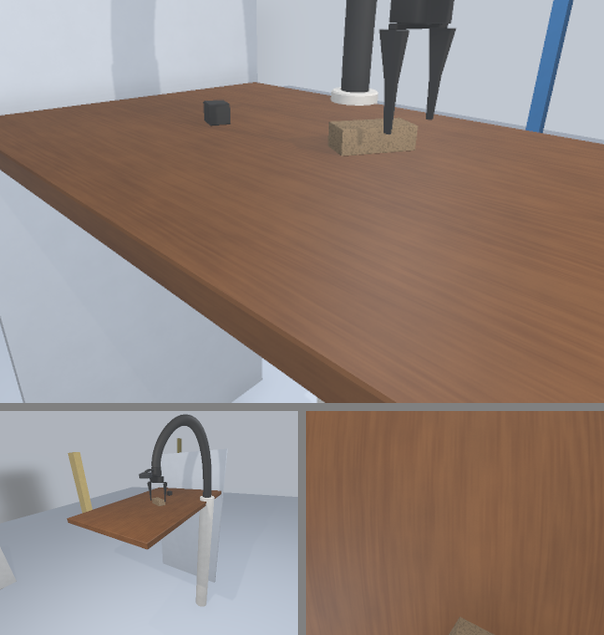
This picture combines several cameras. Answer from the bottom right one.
Find the distance between the spot at (380,533) and the spot at (508,612). Measure in millimetres. Format: JSON
=> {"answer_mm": 114}
Give me the depth of the spot at (380,533). Measure in millimetres. Format: JSON
=> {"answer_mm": 195}
Depth estimate for the spot at (508,612), please. Measure in millimetres. Format: JSON
=> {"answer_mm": 189}
